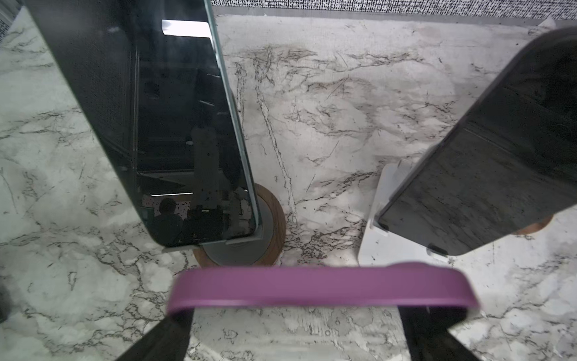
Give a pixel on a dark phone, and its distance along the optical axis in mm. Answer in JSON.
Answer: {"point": [189, 126], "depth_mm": 116}
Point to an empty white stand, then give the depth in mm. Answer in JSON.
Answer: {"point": null, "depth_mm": null}
